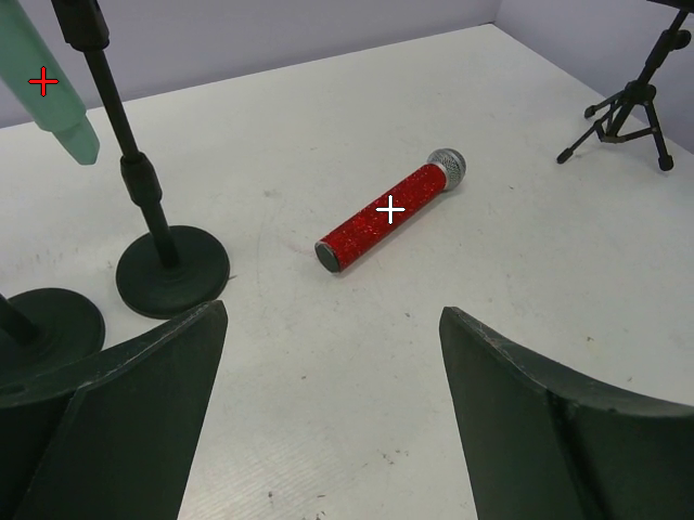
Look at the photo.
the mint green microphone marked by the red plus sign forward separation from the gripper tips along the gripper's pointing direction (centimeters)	16.1
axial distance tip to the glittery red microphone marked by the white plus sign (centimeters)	26.7
